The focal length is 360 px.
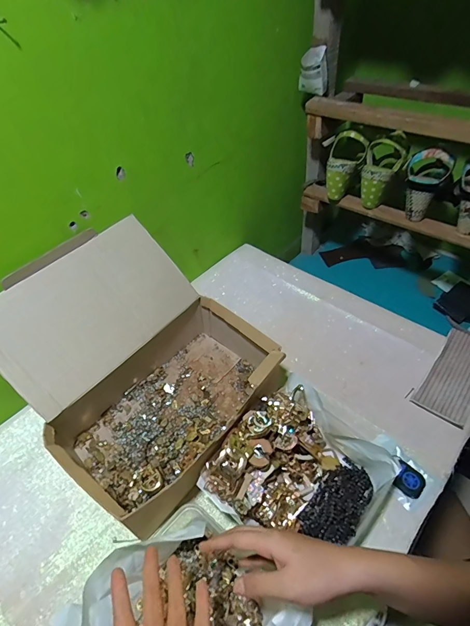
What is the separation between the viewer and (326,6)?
0.703 metres

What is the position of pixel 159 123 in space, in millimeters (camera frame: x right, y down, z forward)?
(-128, -320, 612)

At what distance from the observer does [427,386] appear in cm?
60.0

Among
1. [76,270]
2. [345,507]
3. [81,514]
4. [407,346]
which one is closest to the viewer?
[345,507]

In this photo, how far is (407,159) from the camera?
759 mm

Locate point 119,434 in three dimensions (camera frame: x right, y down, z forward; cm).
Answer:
(-19.1, 20.0, 59.9)

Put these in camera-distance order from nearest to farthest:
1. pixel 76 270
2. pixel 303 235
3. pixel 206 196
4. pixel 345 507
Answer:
pixel 345 507 < pixel 76 270 < pixel 206 196 < pixel 303 235

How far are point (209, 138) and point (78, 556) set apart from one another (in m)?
0.724

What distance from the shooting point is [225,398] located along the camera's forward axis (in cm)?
63.2

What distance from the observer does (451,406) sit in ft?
1.895

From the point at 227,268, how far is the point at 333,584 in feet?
2.144

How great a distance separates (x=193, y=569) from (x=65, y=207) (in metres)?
0.520

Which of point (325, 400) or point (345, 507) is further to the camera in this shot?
point (325, 400)

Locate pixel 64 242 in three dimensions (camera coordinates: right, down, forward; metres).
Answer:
(-0.266, -0.110, 0.565)

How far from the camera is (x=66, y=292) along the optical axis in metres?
0.577

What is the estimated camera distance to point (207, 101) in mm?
669

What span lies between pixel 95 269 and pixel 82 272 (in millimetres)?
21

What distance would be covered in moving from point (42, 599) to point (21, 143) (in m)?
0.584

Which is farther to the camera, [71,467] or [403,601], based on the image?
[71,467]

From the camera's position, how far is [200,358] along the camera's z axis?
0.696 metres

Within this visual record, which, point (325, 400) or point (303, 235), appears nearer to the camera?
point (325, 400)

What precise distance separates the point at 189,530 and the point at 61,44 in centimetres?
61.0

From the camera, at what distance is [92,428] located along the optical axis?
1.989ft
